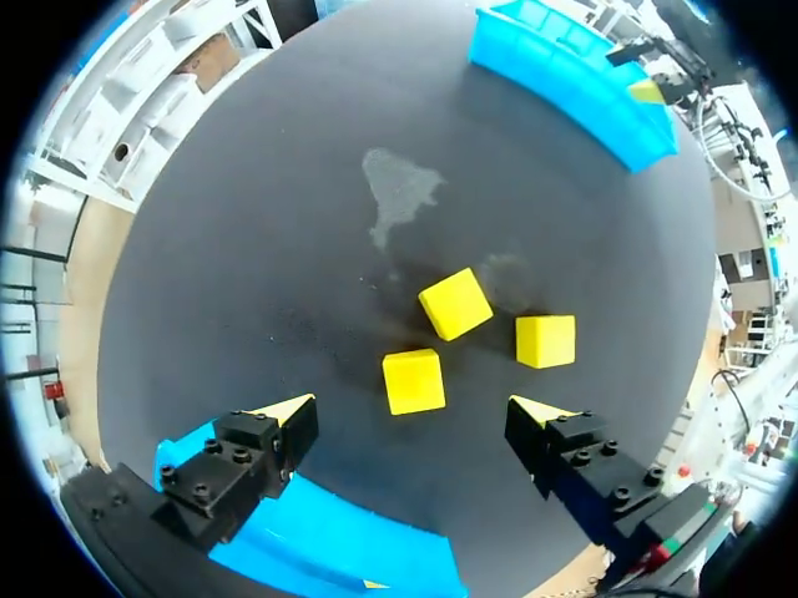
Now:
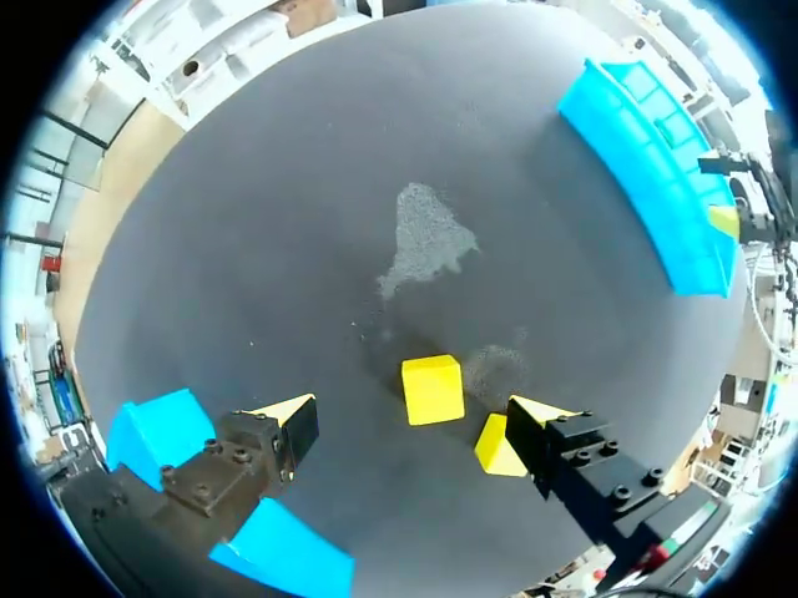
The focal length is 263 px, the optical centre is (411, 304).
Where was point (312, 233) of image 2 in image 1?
[297, 218]
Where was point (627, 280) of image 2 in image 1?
[584, 171]
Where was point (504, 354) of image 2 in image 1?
[504, 260]
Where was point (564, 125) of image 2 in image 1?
[479, 68]
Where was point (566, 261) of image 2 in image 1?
[523, 169]
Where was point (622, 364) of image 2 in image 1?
[613, 243]
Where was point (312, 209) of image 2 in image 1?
[291, 200]
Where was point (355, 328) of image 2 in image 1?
[364, 282]
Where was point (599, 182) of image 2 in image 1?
[525, 102]
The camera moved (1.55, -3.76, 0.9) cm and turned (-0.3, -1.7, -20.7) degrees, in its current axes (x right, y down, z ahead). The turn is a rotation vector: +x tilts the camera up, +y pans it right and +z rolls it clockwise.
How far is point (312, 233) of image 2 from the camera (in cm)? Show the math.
Match in image 1: (297, 218)
Lens distortion: too large to triangulate
Estimated depth: about 15.4 cm
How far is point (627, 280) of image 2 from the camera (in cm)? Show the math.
Match in image 1: (584, 171)
Lens distortion: too large to triangulate
Estimated depth: about 16.4 cm
